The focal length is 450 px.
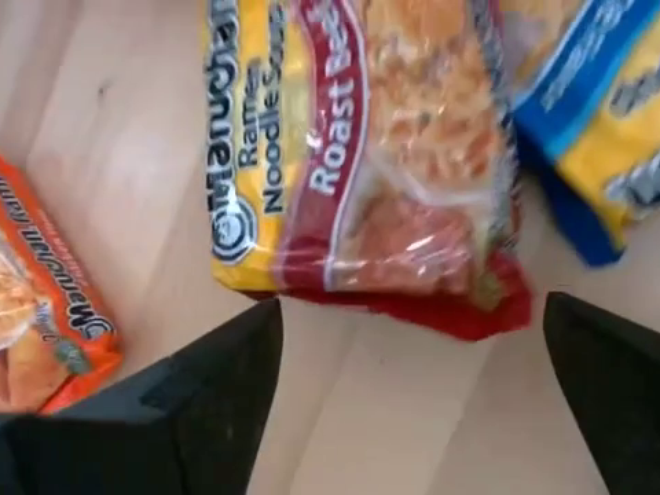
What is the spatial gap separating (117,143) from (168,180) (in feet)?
0.117

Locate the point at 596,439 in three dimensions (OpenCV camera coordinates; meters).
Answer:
(0.052, 0.037, 0.082)

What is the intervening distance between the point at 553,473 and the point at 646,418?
0.314 feet

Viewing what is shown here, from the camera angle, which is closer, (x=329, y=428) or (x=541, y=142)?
(x=541, y=142)

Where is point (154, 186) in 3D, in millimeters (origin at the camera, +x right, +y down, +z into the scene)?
(-80, -28, 212)

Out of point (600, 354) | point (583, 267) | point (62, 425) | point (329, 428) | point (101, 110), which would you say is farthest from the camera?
point (101, 110)

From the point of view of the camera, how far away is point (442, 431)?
0.525 feet

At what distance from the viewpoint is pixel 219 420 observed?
0.238 ft

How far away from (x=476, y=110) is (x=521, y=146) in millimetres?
45

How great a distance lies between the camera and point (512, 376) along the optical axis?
15.3cm

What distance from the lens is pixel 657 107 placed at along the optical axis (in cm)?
11.2

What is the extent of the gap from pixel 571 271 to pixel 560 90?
61 millimetres

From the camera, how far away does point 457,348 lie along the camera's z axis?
16.0 cm

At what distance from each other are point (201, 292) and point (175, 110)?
8.4 centimetres

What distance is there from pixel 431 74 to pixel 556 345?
6.9 cm

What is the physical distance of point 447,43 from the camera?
4.06 inches

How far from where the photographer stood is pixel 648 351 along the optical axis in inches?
2.70

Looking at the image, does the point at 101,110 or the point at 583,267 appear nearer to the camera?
the point at 583,267

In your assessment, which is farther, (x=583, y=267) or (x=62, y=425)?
(x=583, y=267)

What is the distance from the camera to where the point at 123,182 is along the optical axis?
21.8 centimetres

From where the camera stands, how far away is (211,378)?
0.069 meters

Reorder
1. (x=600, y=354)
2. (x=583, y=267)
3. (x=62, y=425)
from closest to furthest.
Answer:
(x=62, y=425) < (x=600, y=354) < (x=583, y=267)

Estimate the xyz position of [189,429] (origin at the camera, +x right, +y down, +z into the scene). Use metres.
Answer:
(-0.019, 0.025, 0.063)
